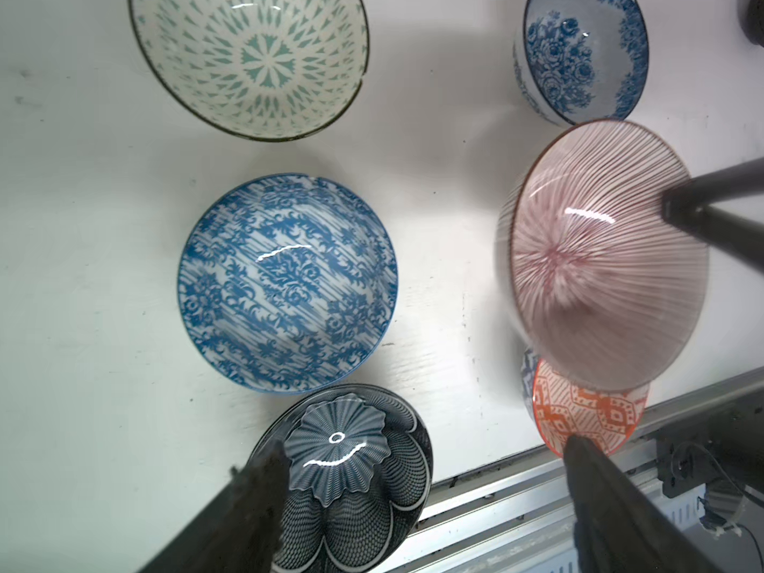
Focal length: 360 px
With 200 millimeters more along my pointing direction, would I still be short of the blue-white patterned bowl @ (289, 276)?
No.
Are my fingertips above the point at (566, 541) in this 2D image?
Yes.
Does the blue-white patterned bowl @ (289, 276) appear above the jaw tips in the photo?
Yes.
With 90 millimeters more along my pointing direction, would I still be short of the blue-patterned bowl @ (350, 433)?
Yes.
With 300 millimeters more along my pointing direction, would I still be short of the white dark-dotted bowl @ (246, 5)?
No.
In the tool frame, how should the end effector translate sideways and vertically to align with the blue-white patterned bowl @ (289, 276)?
98 millimeters left; 39 millimeters down.
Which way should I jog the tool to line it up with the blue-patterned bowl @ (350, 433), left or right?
Left.
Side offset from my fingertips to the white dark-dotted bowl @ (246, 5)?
118 millimeters left.
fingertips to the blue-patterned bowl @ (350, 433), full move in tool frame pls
59 millimeters left; 142 millimeters down; 117 millimeters forward.
